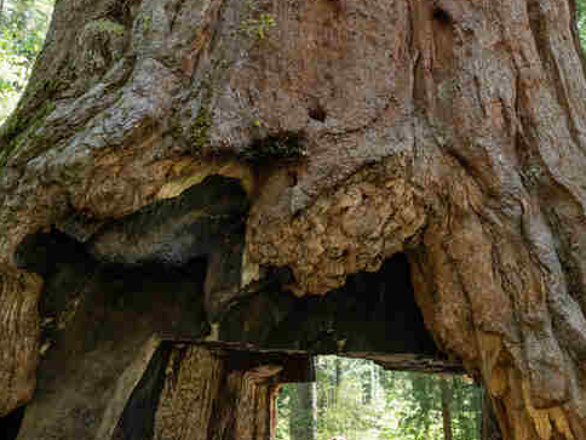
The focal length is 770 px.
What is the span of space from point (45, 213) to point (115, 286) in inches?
25.8

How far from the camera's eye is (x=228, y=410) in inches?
224

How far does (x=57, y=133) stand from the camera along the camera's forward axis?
3.99 m

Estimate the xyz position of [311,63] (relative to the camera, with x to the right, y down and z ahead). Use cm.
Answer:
(10, -86, 432)

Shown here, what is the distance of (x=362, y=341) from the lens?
4361mm

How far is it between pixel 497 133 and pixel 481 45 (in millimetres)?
602

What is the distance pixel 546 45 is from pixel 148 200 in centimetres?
274

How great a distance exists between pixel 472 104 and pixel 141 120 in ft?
6.09

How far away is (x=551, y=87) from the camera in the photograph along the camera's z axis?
4.77 meters

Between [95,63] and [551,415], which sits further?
[95,63]

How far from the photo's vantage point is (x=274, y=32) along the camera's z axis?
4330 millimetres

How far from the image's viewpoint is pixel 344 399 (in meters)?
21.7

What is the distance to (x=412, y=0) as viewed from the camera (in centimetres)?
477

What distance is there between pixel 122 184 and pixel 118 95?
539 mm

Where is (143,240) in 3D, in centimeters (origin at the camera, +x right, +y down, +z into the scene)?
(-79, 11, 400)

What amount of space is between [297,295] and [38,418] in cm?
155

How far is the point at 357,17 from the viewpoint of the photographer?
177 inches

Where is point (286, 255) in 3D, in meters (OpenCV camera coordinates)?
(-0.04, 0.18, 3.85)

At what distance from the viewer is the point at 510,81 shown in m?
4.58

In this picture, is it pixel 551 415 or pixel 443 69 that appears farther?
pixel 443 69
